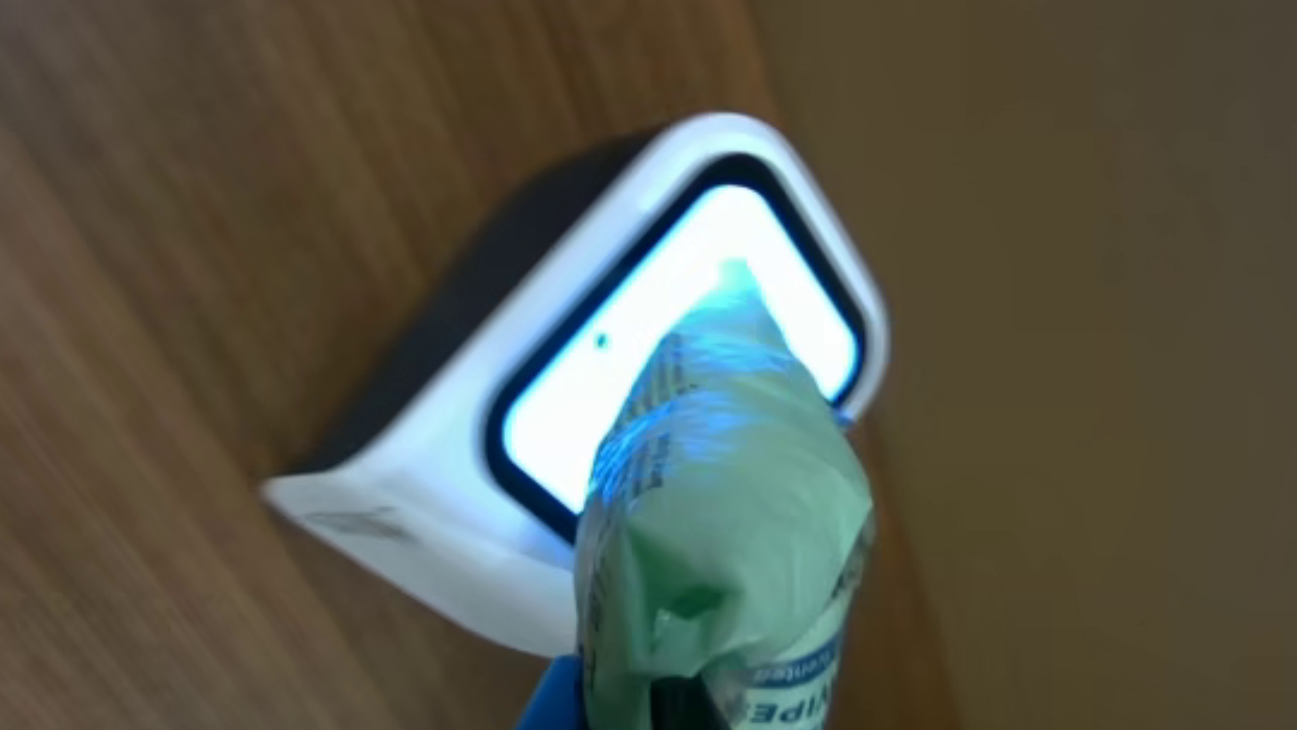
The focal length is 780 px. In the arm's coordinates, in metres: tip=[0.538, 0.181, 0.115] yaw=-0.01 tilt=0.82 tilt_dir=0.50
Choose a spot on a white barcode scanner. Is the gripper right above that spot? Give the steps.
White barcode scanner: at (435, 491)
Going straight down, the gripper lands at: (271, 526)
Gap right in the image ≈ 0.012 m
Gap up in the image ≈ 0.015 m
Image right, in the arm's axes = (cos(yaw), sin(yaw)) = (cos(-0.01), sin(-0.01)) = (1.000, -0.010)
Image up, in the arm's axes = (-sin(yaw), cos(yaw)) = (0.010, 1.000)
Move = gap right × image right + gap up × image up = 0.012 × (1.000, -0.010) + 0.015 × (0.010, 1.000) = (0.012, 0.015) m
Goal = tip + move = (0.538, 0.181) + (0.012, 0.015) = (0.550, 0.196) m
Distance to move = √(0.012² + 0.015²) = 0.019 m
Lined up (within 0.02 m)? 0.019 < 0.02, so yes
